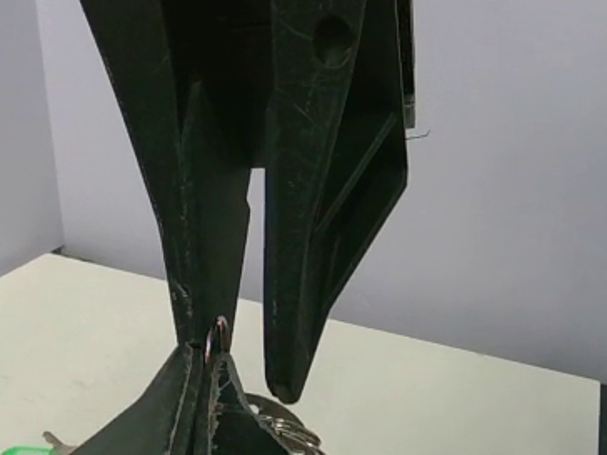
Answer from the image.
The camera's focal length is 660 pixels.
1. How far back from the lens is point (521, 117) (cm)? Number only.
66.8
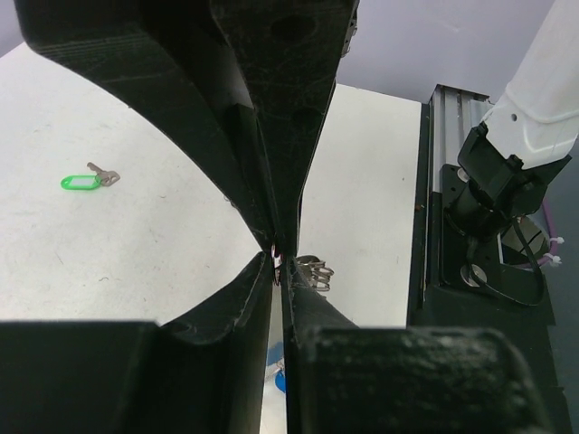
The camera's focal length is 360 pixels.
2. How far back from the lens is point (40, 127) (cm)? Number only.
50.0
